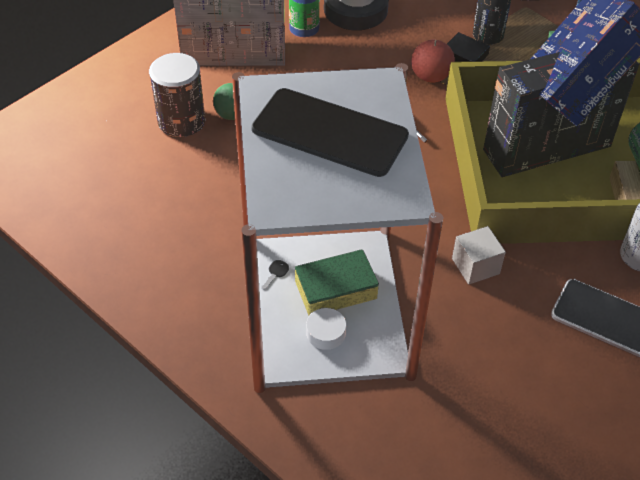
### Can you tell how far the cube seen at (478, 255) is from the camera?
1.29 meters.

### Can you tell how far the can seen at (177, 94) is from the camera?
1.42 meters.

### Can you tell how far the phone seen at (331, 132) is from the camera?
1.05 meters.

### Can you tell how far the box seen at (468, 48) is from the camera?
1.60 meters.

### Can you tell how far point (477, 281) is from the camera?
1.32 meters.

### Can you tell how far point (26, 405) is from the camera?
2.19 meters.

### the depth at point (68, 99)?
1.54 meters.

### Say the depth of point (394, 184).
1.01 meters.

